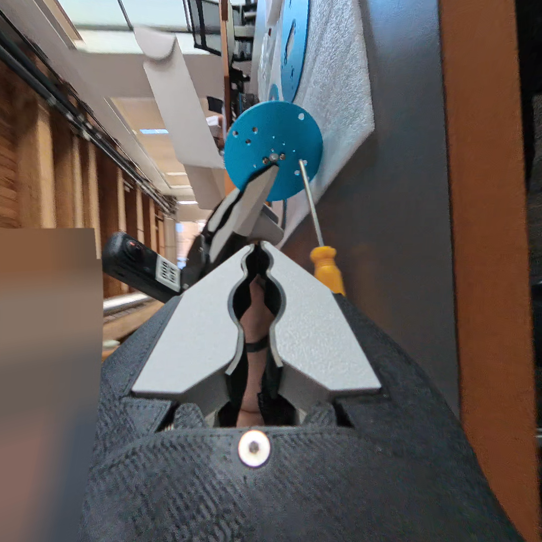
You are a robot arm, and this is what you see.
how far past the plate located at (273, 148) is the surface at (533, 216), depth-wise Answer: 489 mm
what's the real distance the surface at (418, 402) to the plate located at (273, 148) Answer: 193 mm
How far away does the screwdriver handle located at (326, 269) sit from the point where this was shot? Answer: 169 mm
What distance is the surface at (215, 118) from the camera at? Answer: 3079 mm
